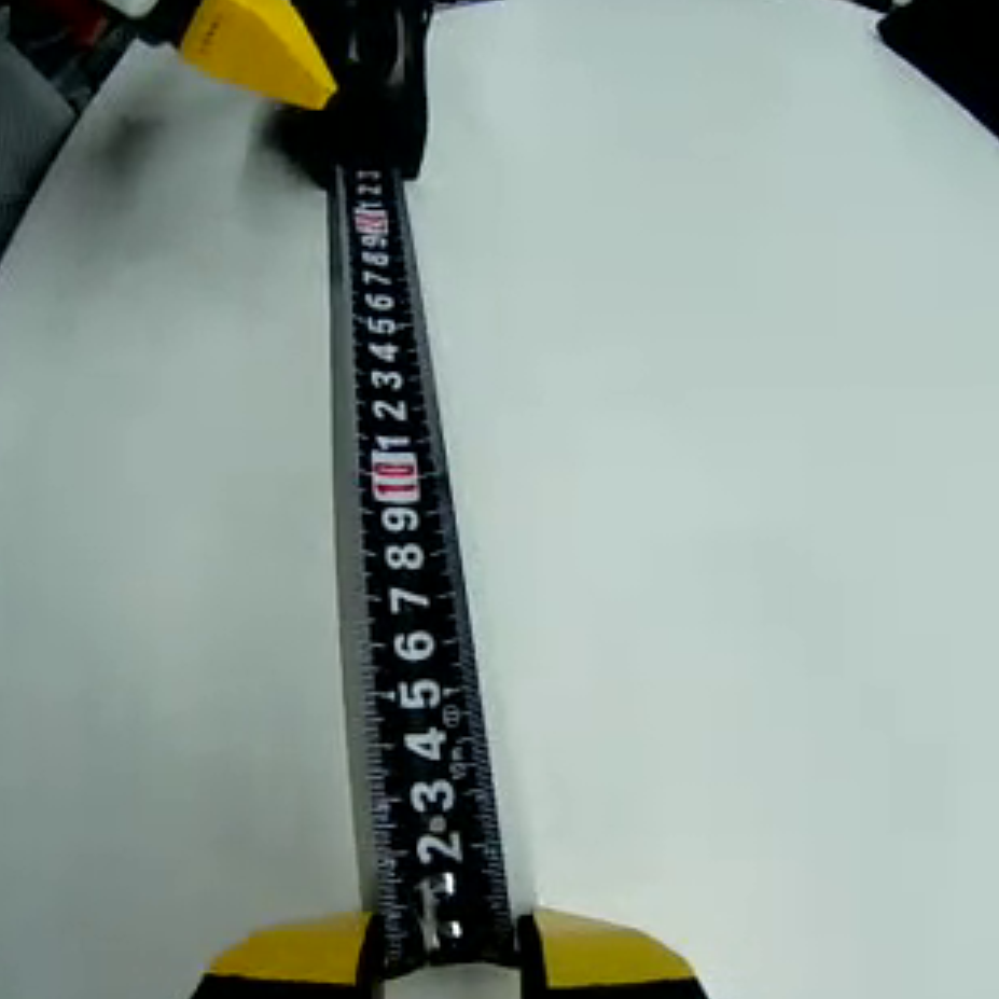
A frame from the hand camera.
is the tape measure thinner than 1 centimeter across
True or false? false
